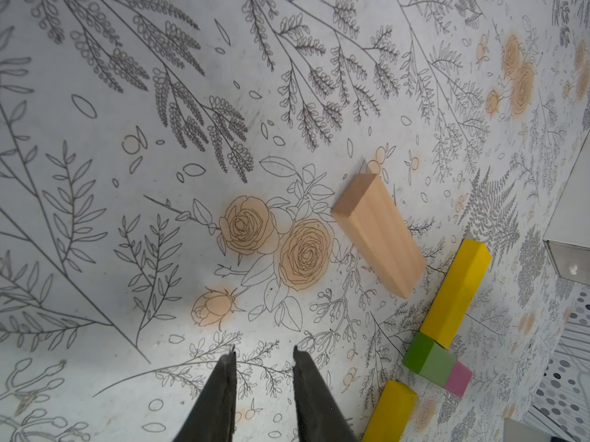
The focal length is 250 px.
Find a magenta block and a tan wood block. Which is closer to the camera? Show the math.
Magenta block: at (457, 379), depth ≈ 25.3 cm
Tan wood block: at (378, 234), depth ≈ 14.6 cm
Compare the depths: 14.6 < 25.3
Closer to the camera: tan wood block
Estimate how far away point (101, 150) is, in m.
0.085
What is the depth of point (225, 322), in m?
0.122
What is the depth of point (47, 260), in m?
0.084
